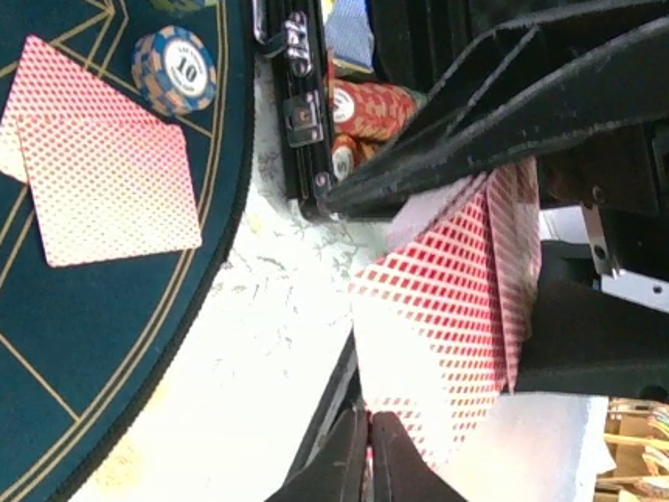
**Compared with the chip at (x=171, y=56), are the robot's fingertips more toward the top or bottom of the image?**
Bottom.

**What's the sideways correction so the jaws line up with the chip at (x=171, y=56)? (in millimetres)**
101 mm to the left.

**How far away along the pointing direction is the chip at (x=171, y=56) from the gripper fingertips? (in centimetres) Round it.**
23 cm.

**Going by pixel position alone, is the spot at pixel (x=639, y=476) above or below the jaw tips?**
Below.

